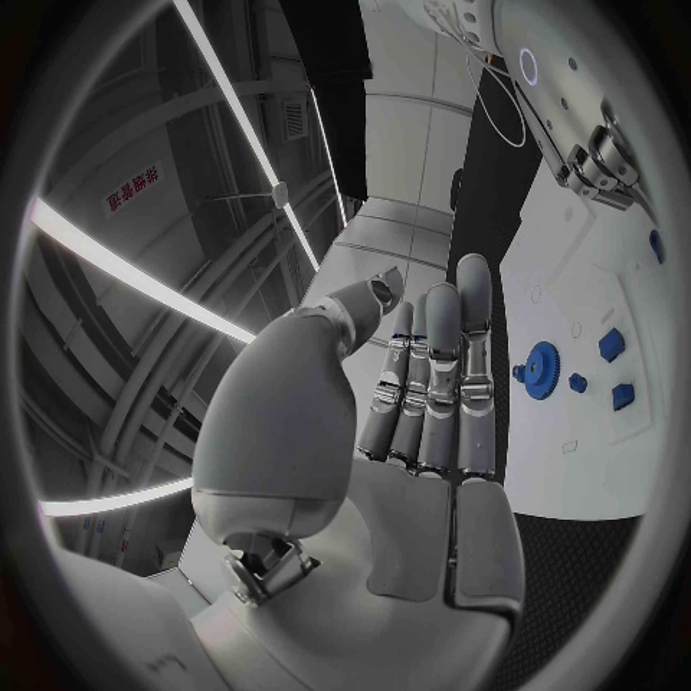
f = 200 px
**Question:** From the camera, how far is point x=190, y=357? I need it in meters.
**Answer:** 1.615

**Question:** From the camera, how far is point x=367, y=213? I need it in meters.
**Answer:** 2.095

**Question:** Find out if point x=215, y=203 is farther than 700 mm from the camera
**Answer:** Yes

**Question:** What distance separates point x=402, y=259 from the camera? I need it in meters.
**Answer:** 1.642

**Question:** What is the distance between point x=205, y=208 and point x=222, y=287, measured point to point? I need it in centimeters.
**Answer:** 72.9

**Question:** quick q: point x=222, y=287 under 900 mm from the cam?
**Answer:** No

